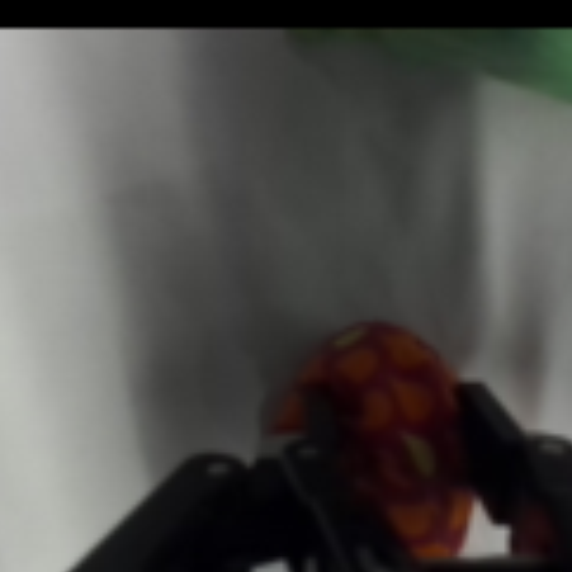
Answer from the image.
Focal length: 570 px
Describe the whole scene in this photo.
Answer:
A black gripper is closed around a rounded object with a dark red and orange patterned surface. Behind it is a blurry pale surface with broad grey shadows across it. Part of something green shows at the top right.
How far off is the spot at pixel (219, 413) from whoever took this picture, in cm? Format: JSON
Answer:
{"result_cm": 18}
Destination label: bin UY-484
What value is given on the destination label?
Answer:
UY-484
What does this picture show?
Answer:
It shows a black gripper holding a rounded red and orange patterned object over a pale, shadowed surface.
Answer this for the image: the spot at pixel (385, 451) closer to the camera than the spot at pixel (40, 248)? Format: JSON
Answer:
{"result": true}
distance from camera to the point at pixel (390, 437), in cm? Format: JSON
Answer:
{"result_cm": 14}
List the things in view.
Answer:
Black gripper, red and orange patterned object, green object, pale surface
